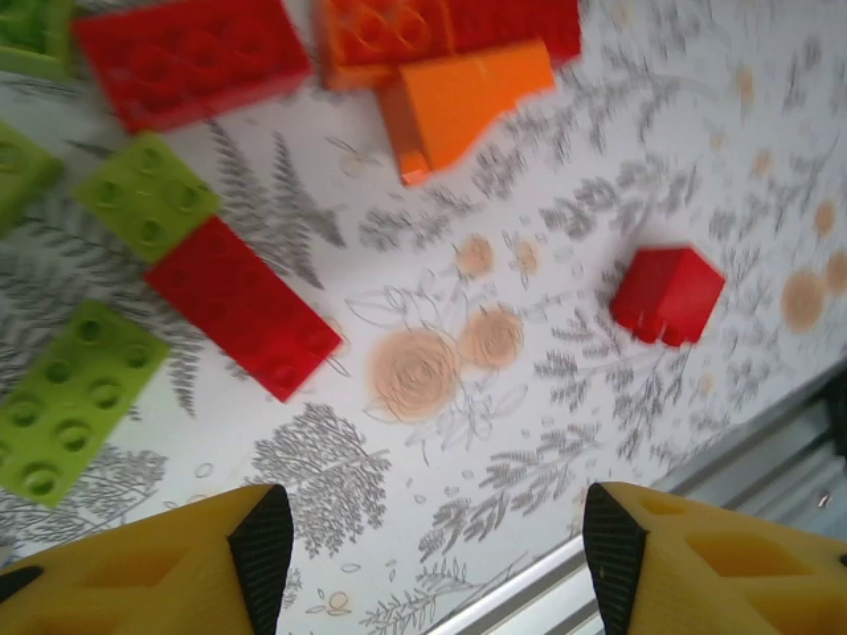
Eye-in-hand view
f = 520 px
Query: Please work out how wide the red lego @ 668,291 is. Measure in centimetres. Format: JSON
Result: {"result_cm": 4.3}
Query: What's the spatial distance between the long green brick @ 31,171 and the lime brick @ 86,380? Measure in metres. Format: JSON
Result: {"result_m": 0.066}
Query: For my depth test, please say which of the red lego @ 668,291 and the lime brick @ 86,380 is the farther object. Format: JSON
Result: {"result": "red lego"}
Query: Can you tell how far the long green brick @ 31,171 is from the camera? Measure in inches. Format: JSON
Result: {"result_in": 6.0}
